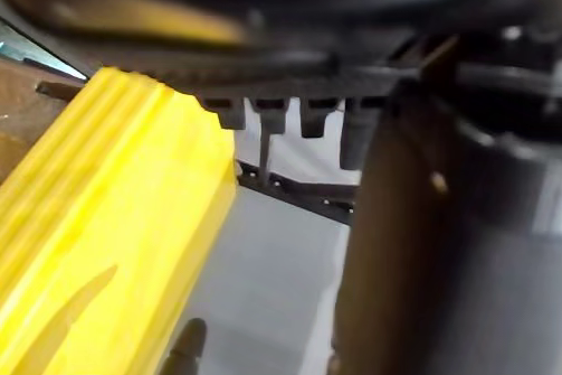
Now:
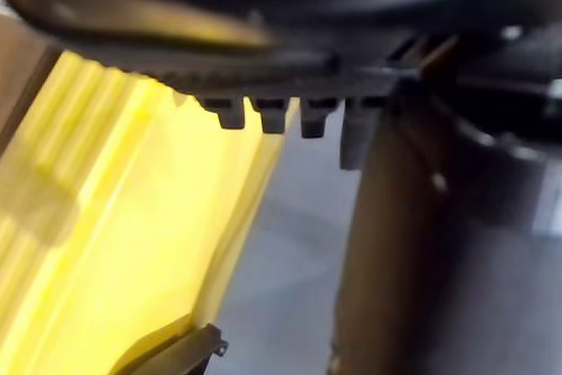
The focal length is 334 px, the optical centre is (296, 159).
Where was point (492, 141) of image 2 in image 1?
on the gripper
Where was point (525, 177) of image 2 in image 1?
on the gripper
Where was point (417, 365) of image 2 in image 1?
on the gripper
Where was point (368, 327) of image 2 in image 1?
on the gripper
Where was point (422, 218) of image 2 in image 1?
on the gripper
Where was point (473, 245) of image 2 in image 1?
on the gripper
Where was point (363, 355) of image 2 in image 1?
on the gripper
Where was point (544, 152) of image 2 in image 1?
on the gripper
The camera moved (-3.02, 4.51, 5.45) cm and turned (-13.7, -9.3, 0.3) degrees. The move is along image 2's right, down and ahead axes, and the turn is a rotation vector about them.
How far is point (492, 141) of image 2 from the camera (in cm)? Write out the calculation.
Same point in image 1: it moves with the camera, so can't triangulate
Estimated depth ≈ 4.4 cm
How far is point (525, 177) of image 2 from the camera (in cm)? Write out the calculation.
Same point in image 1: it moves with the camera, so can't triangulate
Estimated depth ≈ 4.3 cm
